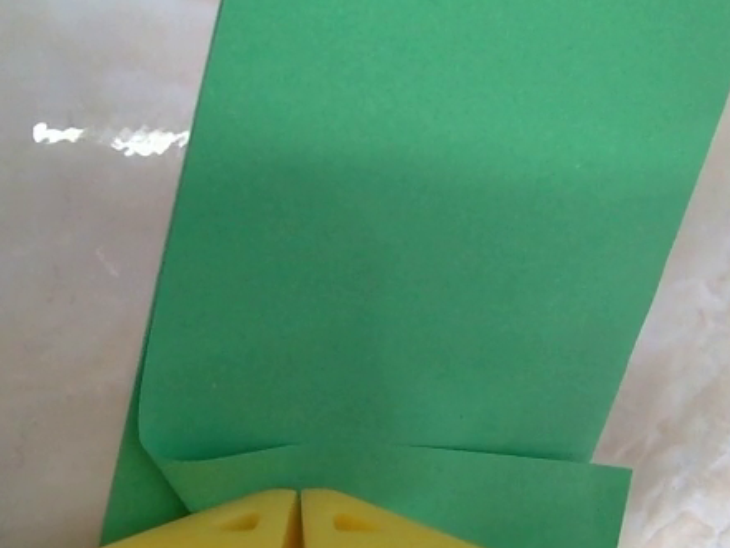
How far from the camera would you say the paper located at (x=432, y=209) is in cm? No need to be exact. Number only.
9
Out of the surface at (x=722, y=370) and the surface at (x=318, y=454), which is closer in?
surface at (x=318, y=454)
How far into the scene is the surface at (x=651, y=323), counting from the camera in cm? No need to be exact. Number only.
14
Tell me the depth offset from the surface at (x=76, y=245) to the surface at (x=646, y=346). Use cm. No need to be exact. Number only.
7
